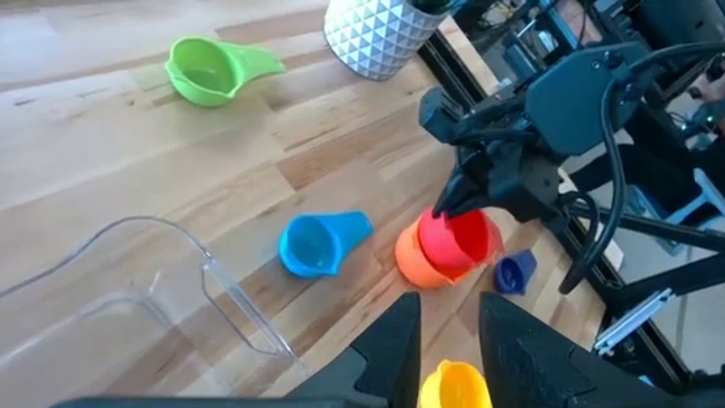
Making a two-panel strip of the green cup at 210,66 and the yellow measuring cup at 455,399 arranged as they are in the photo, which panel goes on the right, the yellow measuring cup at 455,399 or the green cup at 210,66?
The yellow measuring cup.
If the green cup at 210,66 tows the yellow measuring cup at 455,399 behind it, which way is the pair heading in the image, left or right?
Left.
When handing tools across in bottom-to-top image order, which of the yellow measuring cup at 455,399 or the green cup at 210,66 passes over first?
The yellow measuring cup.
